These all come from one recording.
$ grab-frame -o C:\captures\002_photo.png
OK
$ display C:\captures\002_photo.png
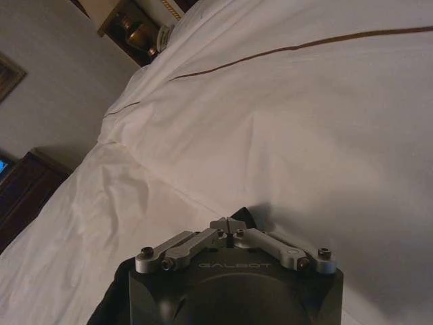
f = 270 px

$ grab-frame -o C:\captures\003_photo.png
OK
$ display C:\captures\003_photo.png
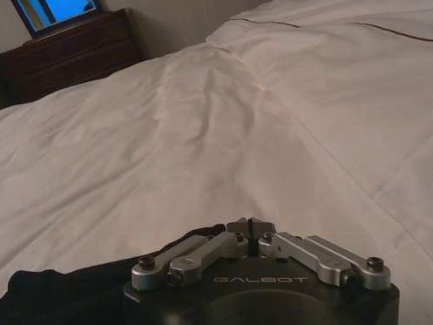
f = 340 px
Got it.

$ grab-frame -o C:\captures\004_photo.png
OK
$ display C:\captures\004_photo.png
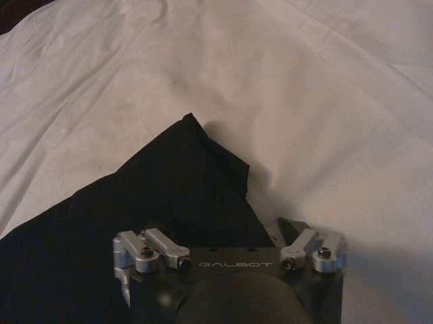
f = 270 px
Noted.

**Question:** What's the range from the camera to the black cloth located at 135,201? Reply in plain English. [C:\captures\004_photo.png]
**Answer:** Around 25.7 cm.

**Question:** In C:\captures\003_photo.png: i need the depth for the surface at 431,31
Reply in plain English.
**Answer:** Maybe 39.8 cm.

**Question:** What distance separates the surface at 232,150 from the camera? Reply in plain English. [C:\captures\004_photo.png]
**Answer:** Roughly 25.8 cm.

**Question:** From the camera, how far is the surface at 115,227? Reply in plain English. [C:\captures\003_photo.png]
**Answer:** 44.5 cm from the camera.

